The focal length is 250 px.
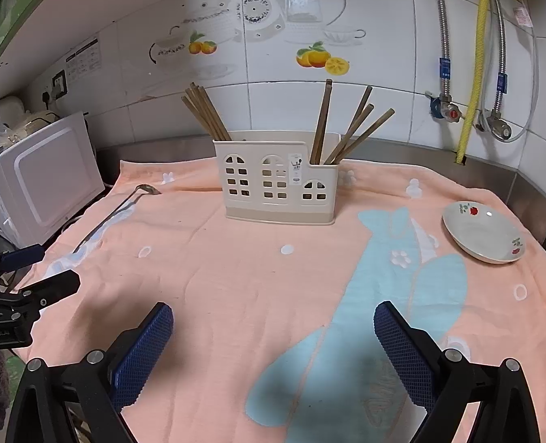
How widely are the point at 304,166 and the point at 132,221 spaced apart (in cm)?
33.4

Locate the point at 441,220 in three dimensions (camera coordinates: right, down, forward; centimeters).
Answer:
(32.2, -0.7, 40.1)

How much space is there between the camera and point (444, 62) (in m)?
0.298

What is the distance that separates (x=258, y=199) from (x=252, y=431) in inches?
12.92

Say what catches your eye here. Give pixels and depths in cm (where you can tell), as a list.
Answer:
- small white saucer (483, 237): 34.1 cm
- long metal spoon (118, 210): 46.6 cm
- cream utensil caddy (279, 186): 38.5 cm
- white microwave (37, 178)

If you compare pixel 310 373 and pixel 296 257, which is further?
pixel 296 257

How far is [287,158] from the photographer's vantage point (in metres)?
0.354

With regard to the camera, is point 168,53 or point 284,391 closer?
point 284,391

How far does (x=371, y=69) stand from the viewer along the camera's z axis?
14.91 inches

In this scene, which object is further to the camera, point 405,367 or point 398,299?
point 398,299

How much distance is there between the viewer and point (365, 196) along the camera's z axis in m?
0.482

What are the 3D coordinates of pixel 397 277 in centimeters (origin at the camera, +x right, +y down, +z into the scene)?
(17.1, 7.5, 30.5)

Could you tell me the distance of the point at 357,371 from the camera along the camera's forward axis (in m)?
0.204

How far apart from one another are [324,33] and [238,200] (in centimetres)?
35.4

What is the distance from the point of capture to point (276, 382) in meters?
0.203

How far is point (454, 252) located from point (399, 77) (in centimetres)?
33.2

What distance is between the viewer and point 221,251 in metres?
0.367

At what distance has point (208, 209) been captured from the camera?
465 millimetres
